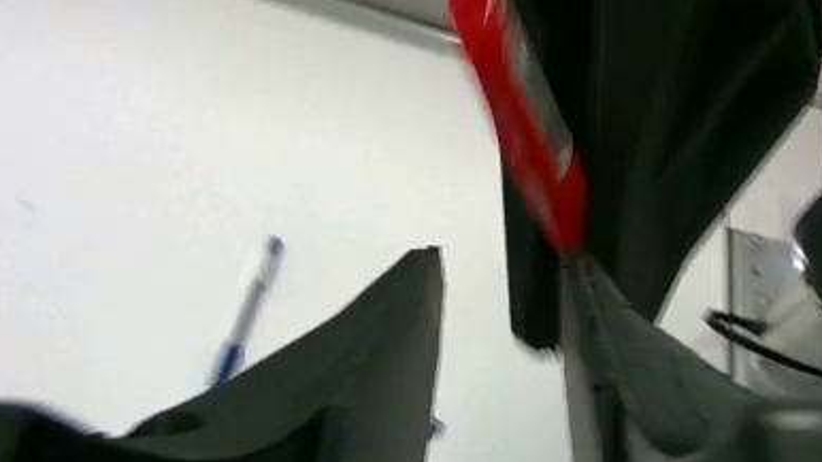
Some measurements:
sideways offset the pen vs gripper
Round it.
To line the gripper up with the pen, it needs to move 0.17 metres left.

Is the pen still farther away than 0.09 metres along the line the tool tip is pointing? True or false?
True

